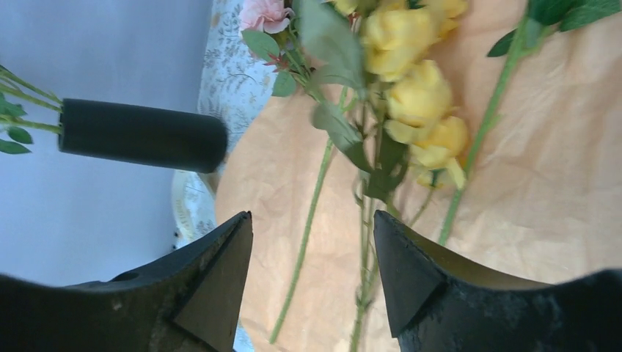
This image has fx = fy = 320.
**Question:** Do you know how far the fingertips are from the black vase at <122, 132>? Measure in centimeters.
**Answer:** 38.3 centimeters

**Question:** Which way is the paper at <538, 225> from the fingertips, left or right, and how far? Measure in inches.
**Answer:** right by 5.6 inches

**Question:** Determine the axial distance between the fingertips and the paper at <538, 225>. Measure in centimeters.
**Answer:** 2.3 centimeters

